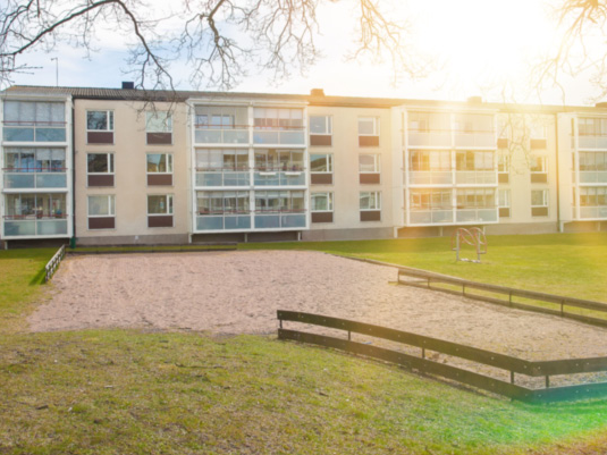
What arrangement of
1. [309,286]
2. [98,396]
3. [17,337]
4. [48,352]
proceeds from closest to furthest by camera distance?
[98,396], [48,352], [17,337], [309,286]

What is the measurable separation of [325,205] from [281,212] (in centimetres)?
349

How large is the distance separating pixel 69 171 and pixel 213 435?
101 ft

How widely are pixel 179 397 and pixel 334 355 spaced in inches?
139

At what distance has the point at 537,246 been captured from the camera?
33.2m

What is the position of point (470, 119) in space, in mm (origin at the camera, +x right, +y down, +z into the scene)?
(12144, -7905, 42600)

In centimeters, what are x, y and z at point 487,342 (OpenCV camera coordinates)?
(332, 207, 1078)

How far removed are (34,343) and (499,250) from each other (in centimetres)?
2648

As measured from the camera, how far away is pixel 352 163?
3962 centimetres

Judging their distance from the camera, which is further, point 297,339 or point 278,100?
point 278,100

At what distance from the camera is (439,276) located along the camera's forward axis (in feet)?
56.4

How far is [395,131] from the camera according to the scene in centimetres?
4071

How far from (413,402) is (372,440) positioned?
152 centimetres

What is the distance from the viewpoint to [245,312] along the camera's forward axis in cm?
1389

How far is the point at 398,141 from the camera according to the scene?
133 ft

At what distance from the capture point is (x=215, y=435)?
217 inches

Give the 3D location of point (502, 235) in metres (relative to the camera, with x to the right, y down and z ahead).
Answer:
(14.29, 0.53, 42.61)

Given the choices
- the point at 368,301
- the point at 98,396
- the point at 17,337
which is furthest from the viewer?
the point at 368,301

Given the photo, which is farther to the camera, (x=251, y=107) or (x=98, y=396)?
(x=251, y=107)

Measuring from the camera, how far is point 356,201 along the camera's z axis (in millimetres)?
39780

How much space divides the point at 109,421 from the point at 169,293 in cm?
1169

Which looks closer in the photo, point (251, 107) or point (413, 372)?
point (413, 372)

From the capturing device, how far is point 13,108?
3197 cm
